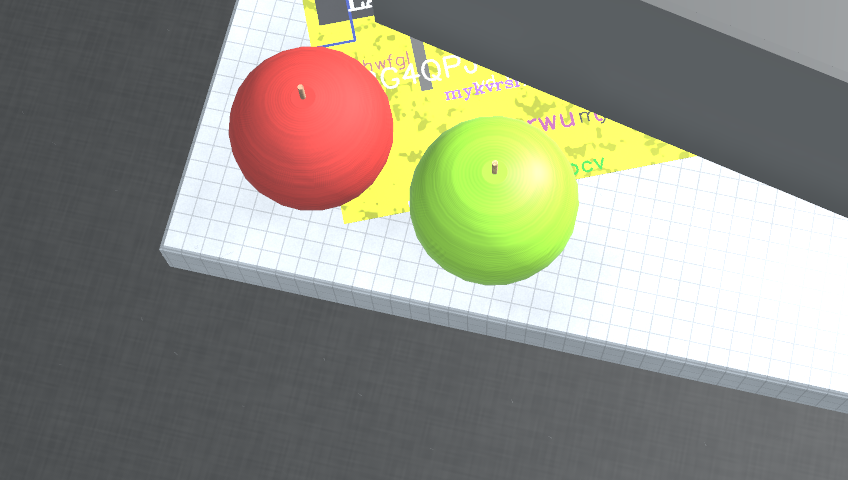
distance camera the point at (x=601, y=48)
In cm, please. Digits only.
Answer: 63.0
Need the farther of the point at (x=694, y=5) and the point at (x=726, y=469) from the camera.
Answer: point at (x=726, y=469)
Depth of the point at (x=747, y=129) from the viewer? In cm, please. Digits only.
Answer: 63.6
Tell me the distance from the viewpoint to the point at (x=347, y=195). In cm, please. Digits only.
Answer: 64.5
how far away is the point at (x=805, y=48) from the camera in this shot
In cm, please. Digits only.
Answer: 69.7
How far back from the lens is the point at (x=541, y=84)? In cm, please. Digits only.
Answer: 69.0
